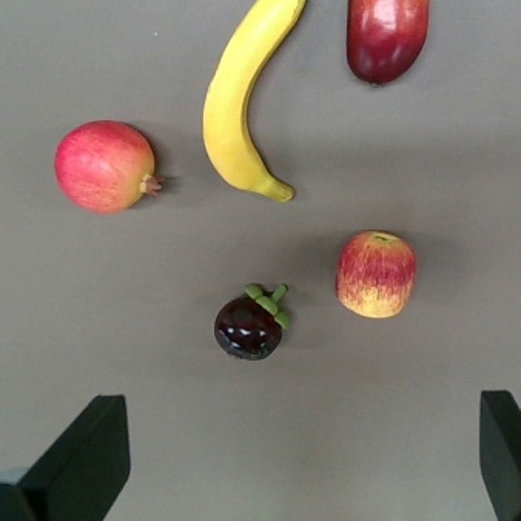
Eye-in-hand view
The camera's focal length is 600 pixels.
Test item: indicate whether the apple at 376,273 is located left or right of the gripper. Right
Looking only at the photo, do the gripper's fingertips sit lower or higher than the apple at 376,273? Lower
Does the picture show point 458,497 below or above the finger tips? Below
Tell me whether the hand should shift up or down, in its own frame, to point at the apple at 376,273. Down
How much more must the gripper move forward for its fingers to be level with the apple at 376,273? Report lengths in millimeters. Around 329mm
